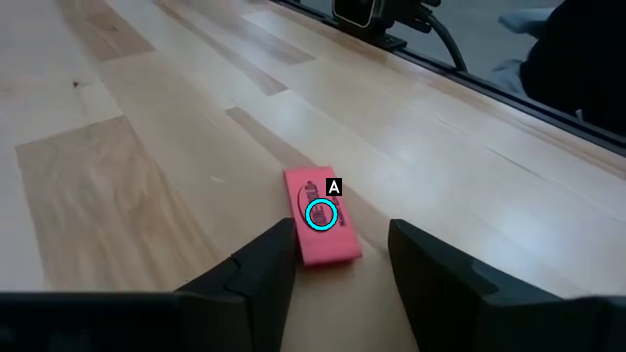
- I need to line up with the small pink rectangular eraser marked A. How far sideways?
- 0.008 m left
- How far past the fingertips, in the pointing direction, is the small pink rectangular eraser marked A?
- 0.006 m
